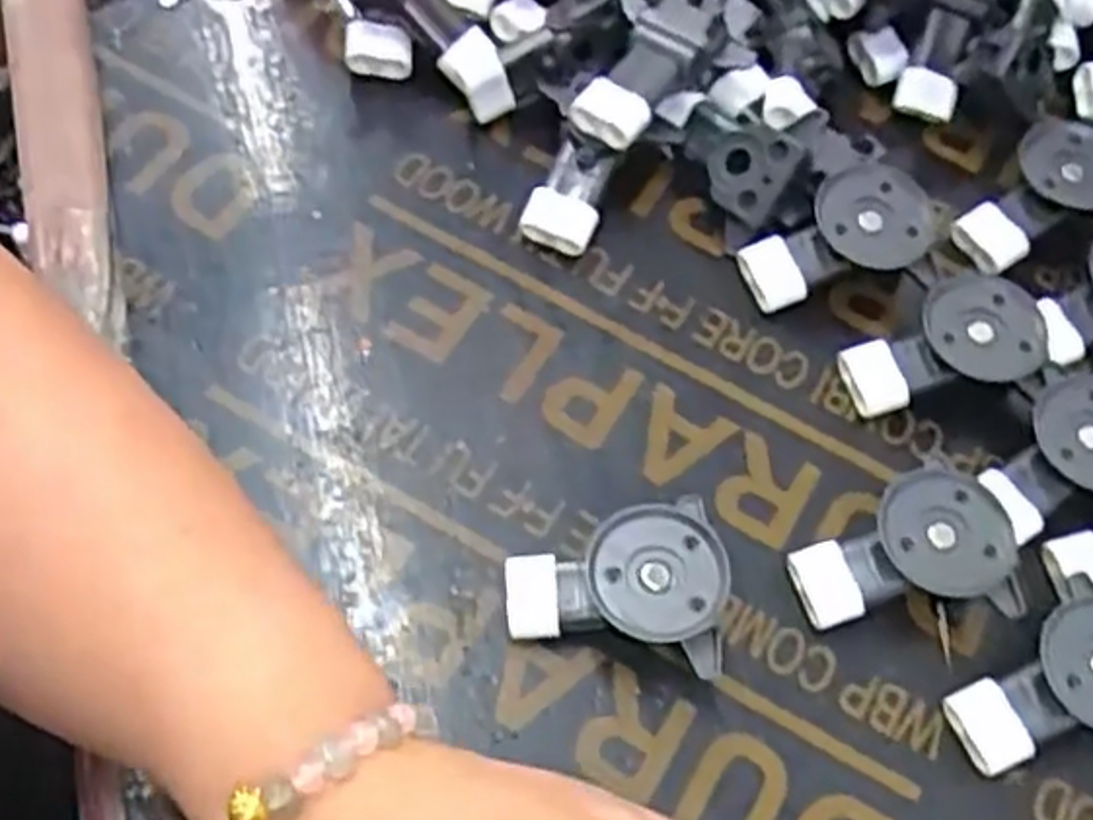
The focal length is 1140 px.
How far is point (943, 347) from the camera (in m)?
0.400
